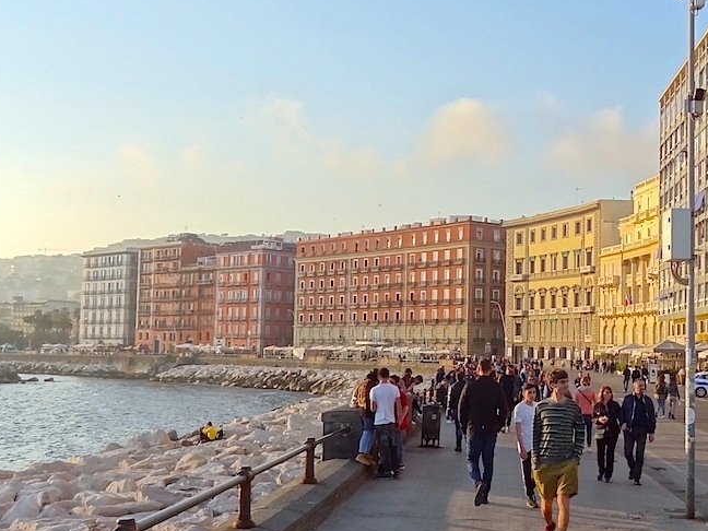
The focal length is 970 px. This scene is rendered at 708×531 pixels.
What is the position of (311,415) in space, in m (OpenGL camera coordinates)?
(-1.46, -5.45, -35.33)

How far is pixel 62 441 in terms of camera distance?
4297 cm

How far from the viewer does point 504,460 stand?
1906 cm

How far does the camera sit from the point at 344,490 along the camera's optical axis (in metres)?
12.5

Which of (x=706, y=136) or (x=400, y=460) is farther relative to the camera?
(x=706, y=136)

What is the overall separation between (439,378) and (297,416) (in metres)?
6.17

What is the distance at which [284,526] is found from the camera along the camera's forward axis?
892 cm

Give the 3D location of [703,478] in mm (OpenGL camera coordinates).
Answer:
(6134, -3752, -16277)

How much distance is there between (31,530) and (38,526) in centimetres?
11

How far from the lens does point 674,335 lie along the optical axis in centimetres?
7624

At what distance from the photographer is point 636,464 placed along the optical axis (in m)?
15.2

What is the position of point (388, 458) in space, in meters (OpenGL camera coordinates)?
(0.56, -3.04, -15.21)

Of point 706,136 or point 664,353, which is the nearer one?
point 664,353

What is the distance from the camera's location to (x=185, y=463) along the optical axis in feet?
73.9

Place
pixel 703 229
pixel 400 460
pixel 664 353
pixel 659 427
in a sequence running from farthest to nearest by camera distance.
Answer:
1. pixel 703 229
2. pixel 664 353
3. pixel 659 427
4. pixel 400 460

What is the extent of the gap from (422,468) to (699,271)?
196 feet

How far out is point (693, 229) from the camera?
1187cm

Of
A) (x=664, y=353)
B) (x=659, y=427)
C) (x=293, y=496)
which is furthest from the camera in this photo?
(x=664, y=353)

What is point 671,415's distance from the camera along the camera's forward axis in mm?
33253

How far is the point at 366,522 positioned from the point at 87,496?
7.37 m

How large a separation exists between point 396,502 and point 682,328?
65.3 m

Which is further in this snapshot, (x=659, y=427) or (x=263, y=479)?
(x=659, y=427)

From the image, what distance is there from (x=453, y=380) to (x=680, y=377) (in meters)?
32.2
